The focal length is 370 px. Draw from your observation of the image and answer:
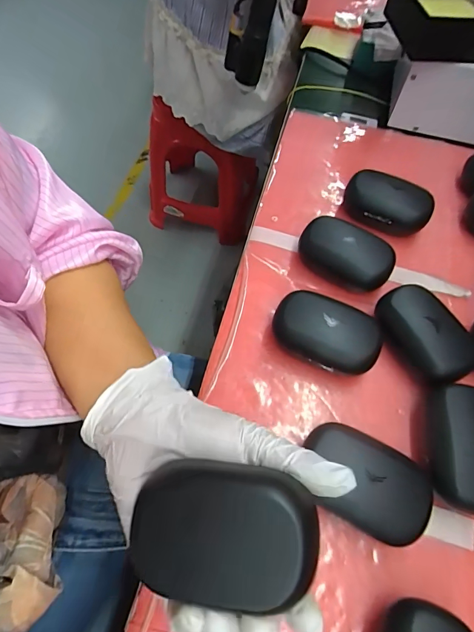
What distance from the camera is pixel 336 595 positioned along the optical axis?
235mm

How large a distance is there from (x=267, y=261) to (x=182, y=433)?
0.21 meters

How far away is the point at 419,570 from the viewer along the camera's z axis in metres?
0.24

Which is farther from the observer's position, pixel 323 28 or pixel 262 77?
pixel 262 77

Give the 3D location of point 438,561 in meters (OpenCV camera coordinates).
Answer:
(0.133, 0.163, 0.247)

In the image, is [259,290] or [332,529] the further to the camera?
[259,290]

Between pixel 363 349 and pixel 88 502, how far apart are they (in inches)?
9.77

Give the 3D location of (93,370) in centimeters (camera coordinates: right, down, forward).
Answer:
(-8.6, 3.3, 22.4)

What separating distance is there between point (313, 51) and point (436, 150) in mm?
262

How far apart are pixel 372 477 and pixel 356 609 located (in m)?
0.08

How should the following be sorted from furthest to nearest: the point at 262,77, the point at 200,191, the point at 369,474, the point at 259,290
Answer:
1. the point at 200,191
2. the point at 262,77
3. the point at 259,290
4. the point at 369,474

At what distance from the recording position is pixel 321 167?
432 mm

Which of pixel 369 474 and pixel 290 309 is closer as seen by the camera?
pixel 369 474

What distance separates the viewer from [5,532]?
191 mm

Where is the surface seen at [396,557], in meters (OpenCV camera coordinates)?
(0.105, 0.159, 0.247)

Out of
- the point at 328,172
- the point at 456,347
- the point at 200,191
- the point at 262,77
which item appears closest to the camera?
the point at 456,347

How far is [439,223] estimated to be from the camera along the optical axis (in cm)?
39.8

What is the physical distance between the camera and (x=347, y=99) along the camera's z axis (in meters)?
0.52

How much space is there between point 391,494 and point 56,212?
28.7 centimetres

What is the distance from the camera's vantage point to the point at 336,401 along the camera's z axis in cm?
29.7

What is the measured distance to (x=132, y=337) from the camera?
0.811ft

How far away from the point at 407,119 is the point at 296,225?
0.725 ft

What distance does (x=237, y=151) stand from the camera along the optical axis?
0.95m
